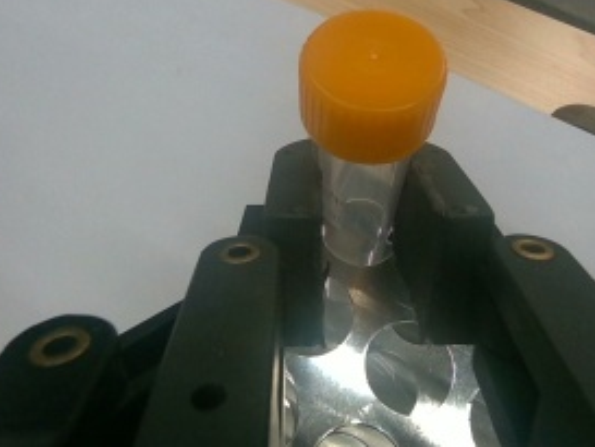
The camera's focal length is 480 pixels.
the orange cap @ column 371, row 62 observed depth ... 6 cm
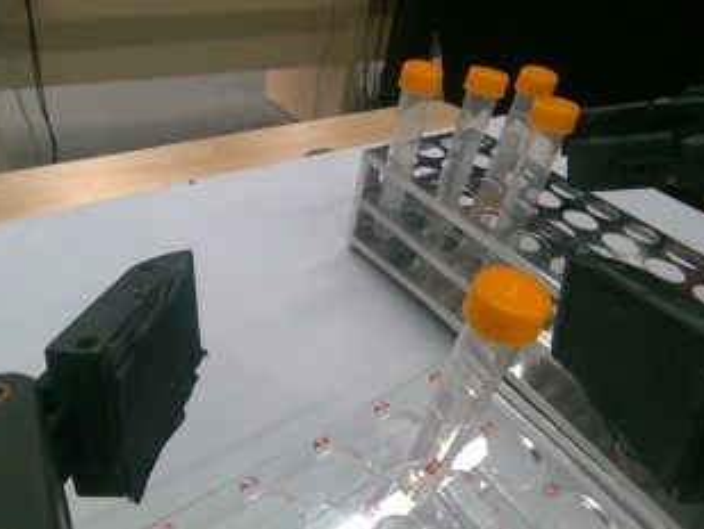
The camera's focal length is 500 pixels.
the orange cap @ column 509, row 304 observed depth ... 13 cm
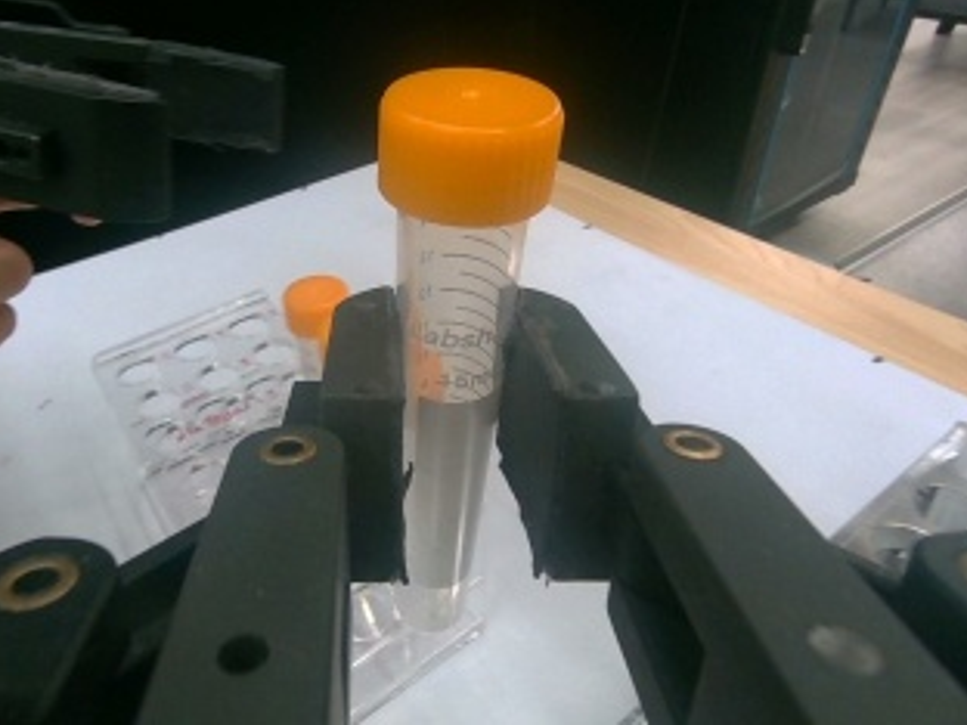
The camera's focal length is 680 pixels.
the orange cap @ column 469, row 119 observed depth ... 7 cm
